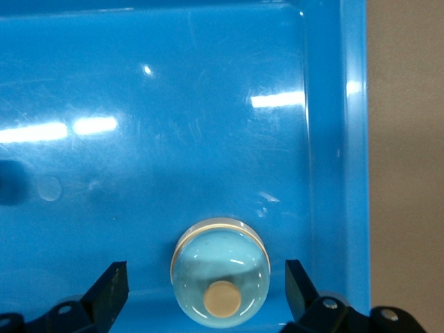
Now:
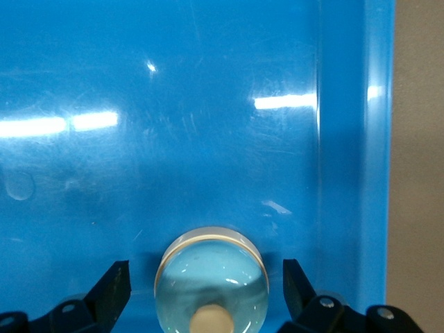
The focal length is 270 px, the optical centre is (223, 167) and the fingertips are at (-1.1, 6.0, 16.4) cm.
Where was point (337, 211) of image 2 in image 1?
[326, 200]
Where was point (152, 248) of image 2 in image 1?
[167, 238]
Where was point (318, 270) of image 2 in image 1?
[313, 253]
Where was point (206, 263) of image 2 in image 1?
[215, 248]
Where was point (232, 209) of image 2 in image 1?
[235, 201]
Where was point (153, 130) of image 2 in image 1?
[163, 135]
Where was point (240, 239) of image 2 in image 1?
[243, 227]
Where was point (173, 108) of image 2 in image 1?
[180, 115]
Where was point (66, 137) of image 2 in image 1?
[88, 144]
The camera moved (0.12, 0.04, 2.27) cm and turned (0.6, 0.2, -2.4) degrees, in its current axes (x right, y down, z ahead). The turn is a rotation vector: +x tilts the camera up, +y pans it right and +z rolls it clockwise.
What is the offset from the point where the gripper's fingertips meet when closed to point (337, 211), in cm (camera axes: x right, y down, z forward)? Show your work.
In image 1: (326, 200)
Lens distortion: small
Without the rotation = (326, 200) rotated by (-0.6, -0.2, 2.4) degrees = (324, 207)
Parallax in x = 324 − 337 = -13 px
Pixels from centre = 324 − 223 = 101 px
Depth = (focal length × move right − pixels from centre × move ahead) / parallax = (270 × 0.12 − 101 × 2.27) / (-13) = (32.4 − 229.27) / (-13) = -196.87 / (-13) = 15.1 cm
Right of the camera = (x − centre x) × depth / focal length = (337 − 223) × 15.1 / 270 = 6.4 cm
Down from the camera = (y − centre y) × depth / focal length = (211 − 167) × 15.1 / 270 = 2.5 cm
Offset = (right, down, depth) − fingertips = (6.4, 2.5, 15.1) − (-1.1, 6.0, 16.4) = (7.5, -3.5, -1.3) cm
If I closed now, would that point be between the fingertips? no
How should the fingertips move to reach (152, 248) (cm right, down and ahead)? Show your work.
In image 1: (167, 238)
Lens distortion: small
Without the rotation = (167, 238) rotated by (-0.6, -0.2, 2.4) degrees = (163, 239)
Parallax in x = 163 − 152 = 11 px
Pixels from centre = 163 − 223 = -60 px
Depth = (focal length × move right − pixels from centre × move ahead) / parallax = (270 × 0.12 − (-60) × 2.27) / 11 = (32.4 − (-136.2)) / 11 = 168.6 / 11 = 15.3 cm
Right of the camera = (x − centre x) × depth / focal length = (152 − 223) × 15.3 / 270 = -4.0 cm
Down from the camera = (y − centre y) × depth / focal length = (248 − 167) × 15.3 / 270 = 4.6 cm
Offset = (right, down, depth) − fingertips = (-4.0, 4.6, 15.3) − (-1.1, 6.0, 16.4) = (-2.9, -1.4, -1.1) cm
If I closed now, would that point be between the fingertips? maybe
